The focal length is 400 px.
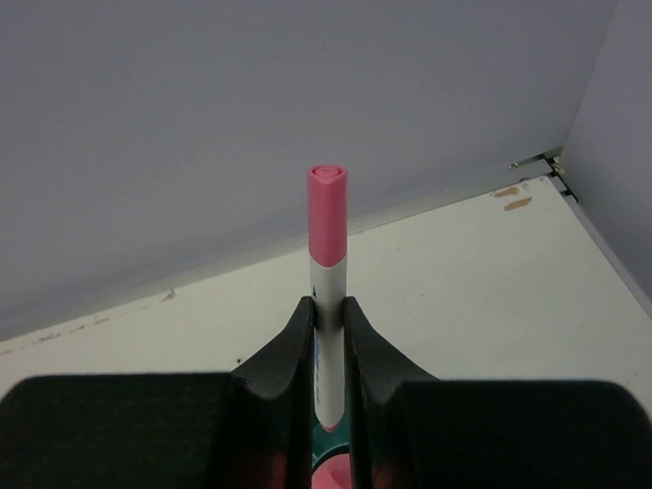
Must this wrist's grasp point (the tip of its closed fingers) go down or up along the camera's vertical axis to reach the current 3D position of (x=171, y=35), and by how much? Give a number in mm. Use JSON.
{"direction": "up", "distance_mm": 168}

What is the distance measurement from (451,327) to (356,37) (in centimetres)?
26.3

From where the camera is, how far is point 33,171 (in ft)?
1.104

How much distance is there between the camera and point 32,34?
25.7 cm

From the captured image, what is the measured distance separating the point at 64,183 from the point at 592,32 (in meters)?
0.486

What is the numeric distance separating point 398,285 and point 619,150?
0.813 feet

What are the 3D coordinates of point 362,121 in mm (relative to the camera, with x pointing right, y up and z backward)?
(26, 120, -373)

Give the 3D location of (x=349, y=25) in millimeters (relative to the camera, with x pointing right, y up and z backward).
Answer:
(12, 168, -298)

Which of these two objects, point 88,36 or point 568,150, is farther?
point 568,150

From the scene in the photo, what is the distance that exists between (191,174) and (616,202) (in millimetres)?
421

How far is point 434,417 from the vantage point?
0.033m

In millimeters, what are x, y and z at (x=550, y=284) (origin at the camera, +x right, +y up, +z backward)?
(205, -32, -377)

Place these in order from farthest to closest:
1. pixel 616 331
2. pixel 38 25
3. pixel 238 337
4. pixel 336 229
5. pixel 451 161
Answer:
1. pixel 451 161
2. pixel 238 337
3. pixel 616 331
4. pixel 38 25
5. pixel 336 229

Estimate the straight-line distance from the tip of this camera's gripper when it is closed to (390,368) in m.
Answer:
0.067

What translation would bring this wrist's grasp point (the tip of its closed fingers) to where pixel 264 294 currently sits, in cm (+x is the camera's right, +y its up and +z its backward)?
(-7.4, -3.0, -28.6)

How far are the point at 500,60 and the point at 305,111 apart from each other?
17.9cm

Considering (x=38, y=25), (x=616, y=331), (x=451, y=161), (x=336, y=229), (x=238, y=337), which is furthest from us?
(x=451, y=161)

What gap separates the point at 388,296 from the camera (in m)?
0.404

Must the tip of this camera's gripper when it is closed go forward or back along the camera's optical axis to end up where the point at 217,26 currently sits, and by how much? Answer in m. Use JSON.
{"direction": "forward", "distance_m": 0.128}

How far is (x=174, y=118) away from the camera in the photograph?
1.072 feet

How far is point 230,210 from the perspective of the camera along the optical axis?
42.7cm

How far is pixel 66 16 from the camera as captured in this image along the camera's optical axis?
0.253 metres

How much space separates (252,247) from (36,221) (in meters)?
0.213

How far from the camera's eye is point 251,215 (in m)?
0.440

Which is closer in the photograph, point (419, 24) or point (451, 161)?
point (419, 24)

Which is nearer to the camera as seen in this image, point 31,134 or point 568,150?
point 31,134

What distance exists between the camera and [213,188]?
39.7 cm
